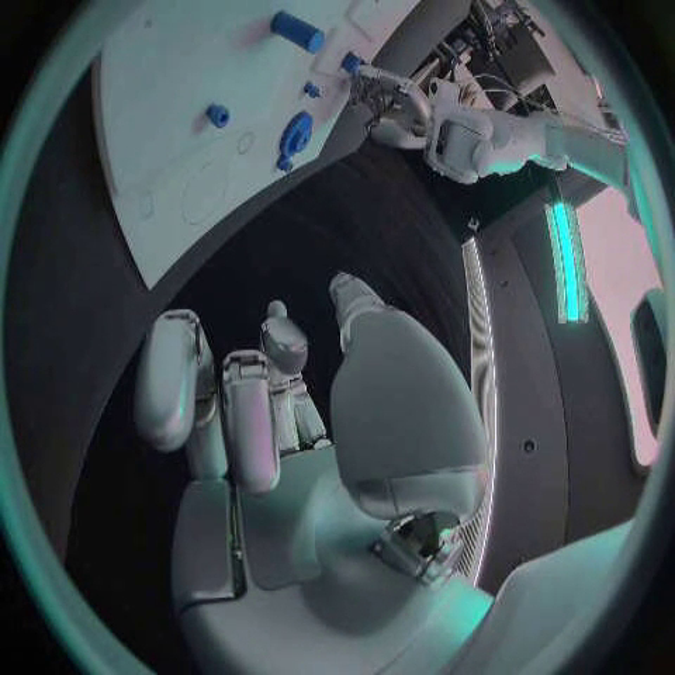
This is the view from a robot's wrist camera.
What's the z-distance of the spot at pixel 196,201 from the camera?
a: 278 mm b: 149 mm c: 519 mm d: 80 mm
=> b
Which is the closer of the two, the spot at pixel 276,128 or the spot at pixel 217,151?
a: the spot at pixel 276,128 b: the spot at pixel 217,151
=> b
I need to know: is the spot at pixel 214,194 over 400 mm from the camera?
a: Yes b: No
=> b
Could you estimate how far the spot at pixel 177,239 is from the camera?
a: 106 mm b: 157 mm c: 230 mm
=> b
